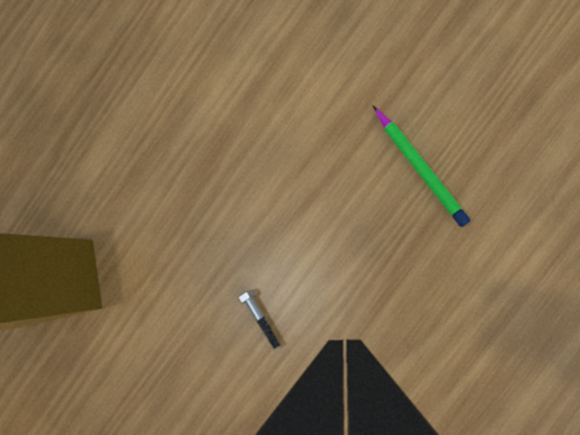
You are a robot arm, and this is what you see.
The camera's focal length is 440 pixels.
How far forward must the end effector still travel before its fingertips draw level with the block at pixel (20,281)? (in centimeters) 10.7
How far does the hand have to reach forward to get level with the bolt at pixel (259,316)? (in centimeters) 12.7
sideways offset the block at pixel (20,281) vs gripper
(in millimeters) 167 left
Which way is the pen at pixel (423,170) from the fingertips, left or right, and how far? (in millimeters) 44 right
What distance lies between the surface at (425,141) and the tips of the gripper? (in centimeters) 16.3
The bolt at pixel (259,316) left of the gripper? yes
